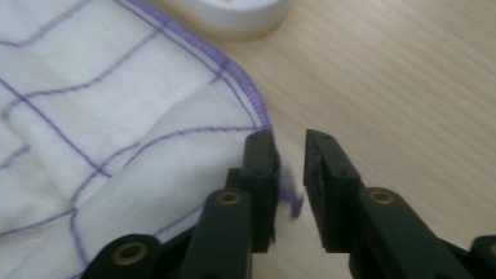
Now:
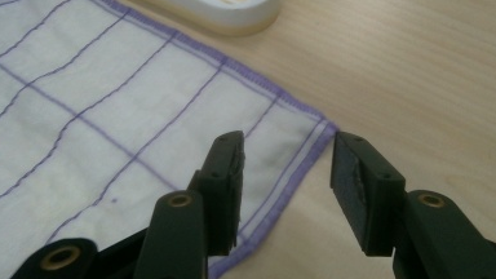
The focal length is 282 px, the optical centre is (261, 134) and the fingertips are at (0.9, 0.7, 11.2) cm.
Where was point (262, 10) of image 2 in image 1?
[266, 15]
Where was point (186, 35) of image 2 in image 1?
[181, 24]
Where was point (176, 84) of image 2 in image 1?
[163, 89]
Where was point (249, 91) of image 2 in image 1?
[241, 109]
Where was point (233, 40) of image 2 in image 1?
[227, 46]
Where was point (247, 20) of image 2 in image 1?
[247, 23]
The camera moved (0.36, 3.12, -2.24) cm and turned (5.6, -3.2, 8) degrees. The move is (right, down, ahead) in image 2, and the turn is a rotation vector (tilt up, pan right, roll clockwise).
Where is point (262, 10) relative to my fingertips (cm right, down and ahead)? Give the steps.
Same point in image 1: (266, 15)
Lens distortion: small
With the camera's turn undone = (266, 15) rotated by (-5.6, 3.2, -8) degrees = (267, 45)
Parallax in y = 45 - 10 = 35 px
Pixels from centre = 45 - 134 = -89 px
Depth = (focal length * move down - pixels from centre * move ahead) / parallax = (282 * 3.12 - (-89) * (-2.24)) / 35 = (879.84 - 199.36) / 35 = 680.48 / 35 = 19.4 cm
Right of the camera = (x - centre x) * depth / focal length = (262 - 261) * 19.4 / 282 = 0.1 cm
Down from the camera = (y - centre y) * depth / focal length = (10 - 134) * 19.4 / 282 = -8.5 cm
Offset = (right, down, depth) - fingertips = (0.1, -8.5, 19.4) - (0.9, 0.7, 11.2) = (-0.8, -9.2, 8.2) cm
Between the fingers? no
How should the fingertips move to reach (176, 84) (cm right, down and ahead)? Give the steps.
Same point in image 1: (163, 89)
Lens distortion: small
With the camera's turn undone = (163, 89) rotated by (-5.6, 3.2, -8) degrees = (178, 130)
Parallax in y = 130 - 84 = 46 px
Pixels from centre = 130 - 134 = -4 px
Depth = (focal length * move down - pixels from centre * move ahead) / parallax = (282 * 3.12 - (-4) * (-2.24)) / 46 = (879.84 - 8.96) / 46 = 870.88 / 46 = 18.9 cm
Right of the camera = (x - centre x) * depth / focal length = (176 - 261) * 18.9 / 282 = -5.7 cm
Down from the camera = (y - centre y) * depth / focal length = (84 - 134) * 18.9 / 282 = -3.4 cm
Offset = (right, down, depth) - fingertips = (-5.7, -3.4, 18.9) - (0.9, 0.7, 11.2) = (-6.6, -4.1, 7.7) cm
Between the fingers? no
